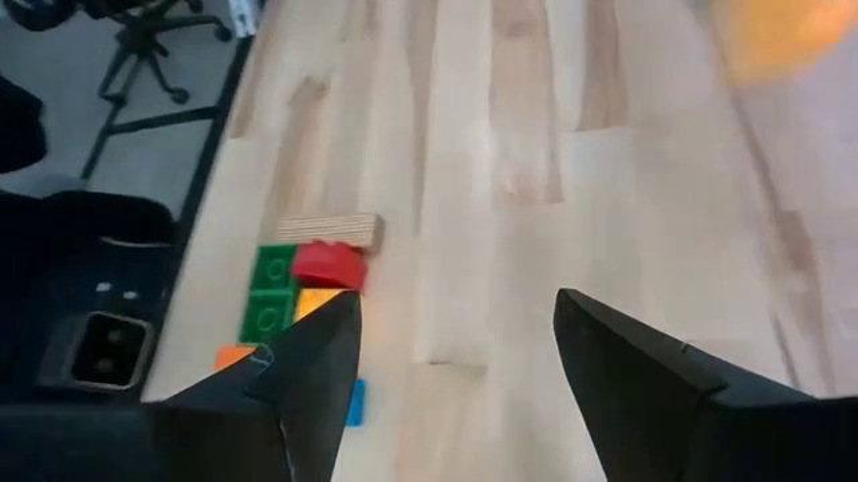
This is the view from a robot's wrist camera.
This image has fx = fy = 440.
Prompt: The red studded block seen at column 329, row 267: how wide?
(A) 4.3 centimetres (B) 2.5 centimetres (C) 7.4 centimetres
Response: (B)

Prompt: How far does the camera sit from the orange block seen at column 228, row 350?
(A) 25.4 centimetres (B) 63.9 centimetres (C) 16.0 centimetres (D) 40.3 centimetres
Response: (A)

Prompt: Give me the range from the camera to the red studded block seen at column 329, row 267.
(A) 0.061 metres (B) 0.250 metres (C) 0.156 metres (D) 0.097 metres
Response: (B)

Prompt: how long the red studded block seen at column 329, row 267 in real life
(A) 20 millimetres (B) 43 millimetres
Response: (B)

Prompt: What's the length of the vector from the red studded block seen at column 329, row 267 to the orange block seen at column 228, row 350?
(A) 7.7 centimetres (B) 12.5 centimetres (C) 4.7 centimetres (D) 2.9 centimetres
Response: (A)

